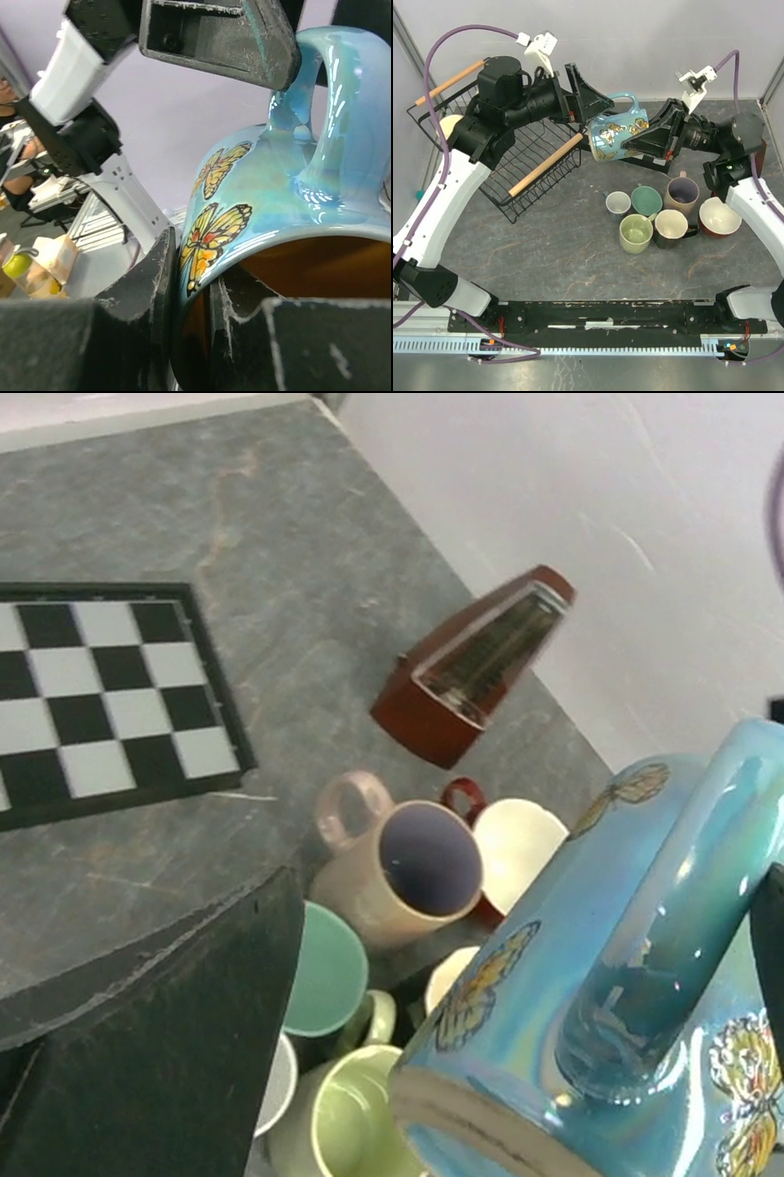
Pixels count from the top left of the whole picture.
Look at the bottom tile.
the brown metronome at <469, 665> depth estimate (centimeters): 64.0
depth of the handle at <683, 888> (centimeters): 12.5
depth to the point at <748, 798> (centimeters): 13.1
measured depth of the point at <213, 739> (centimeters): 58.0
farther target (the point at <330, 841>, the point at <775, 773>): point at <330, 841>
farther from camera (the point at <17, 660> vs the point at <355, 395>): point at <355, 395>
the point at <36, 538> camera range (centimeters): 62.5
